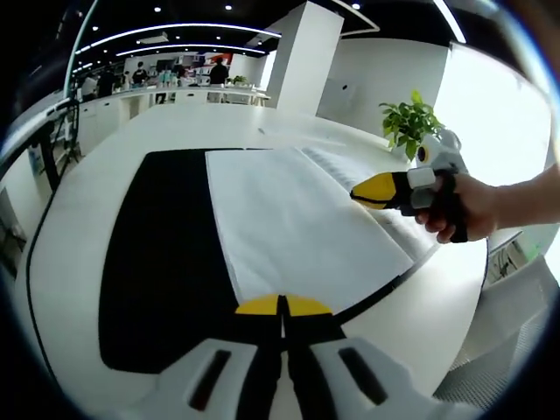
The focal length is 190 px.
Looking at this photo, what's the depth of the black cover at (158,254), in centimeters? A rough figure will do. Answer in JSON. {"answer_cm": 12}
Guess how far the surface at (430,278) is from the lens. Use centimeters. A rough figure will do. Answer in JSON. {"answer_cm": 17}
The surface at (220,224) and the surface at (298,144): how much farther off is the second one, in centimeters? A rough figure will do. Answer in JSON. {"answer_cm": 26}
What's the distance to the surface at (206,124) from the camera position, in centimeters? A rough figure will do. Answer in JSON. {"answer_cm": 44}
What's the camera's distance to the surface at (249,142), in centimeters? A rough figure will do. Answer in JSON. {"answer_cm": 37}
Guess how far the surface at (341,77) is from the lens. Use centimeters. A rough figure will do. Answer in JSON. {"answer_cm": 276}
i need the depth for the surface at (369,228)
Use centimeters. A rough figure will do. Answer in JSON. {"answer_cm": 20}
